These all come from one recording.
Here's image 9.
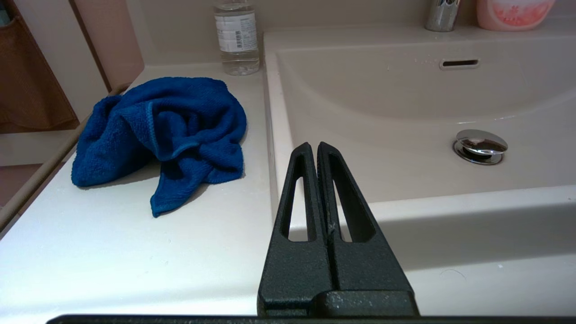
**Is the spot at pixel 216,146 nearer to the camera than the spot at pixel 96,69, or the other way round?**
spot at pixel 216,146

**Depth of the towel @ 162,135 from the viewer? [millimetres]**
249

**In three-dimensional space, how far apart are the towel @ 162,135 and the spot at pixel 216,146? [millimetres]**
49

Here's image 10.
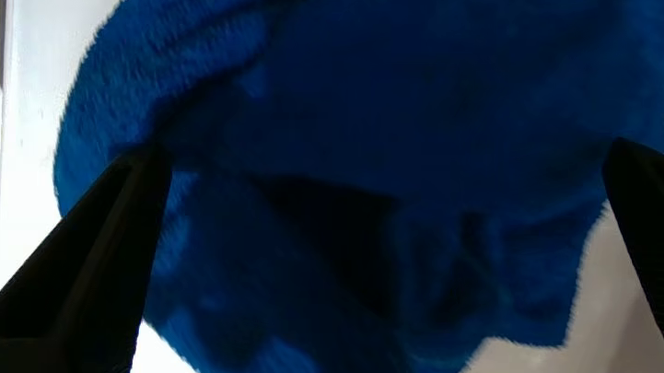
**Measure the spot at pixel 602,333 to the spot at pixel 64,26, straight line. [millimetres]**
203

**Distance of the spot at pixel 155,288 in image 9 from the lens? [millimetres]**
189

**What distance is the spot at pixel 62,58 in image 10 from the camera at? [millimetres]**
175

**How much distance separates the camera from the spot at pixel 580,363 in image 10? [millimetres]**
215

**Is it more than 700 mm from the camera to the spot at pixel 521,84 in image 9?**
no

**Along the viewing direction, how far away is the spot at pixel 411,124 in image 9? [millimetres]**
482

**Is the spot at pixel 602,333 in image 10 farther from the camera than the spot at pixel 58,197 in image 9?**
no

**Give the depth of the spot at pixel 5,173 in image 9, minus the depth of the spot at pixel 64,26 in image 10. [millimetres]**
430

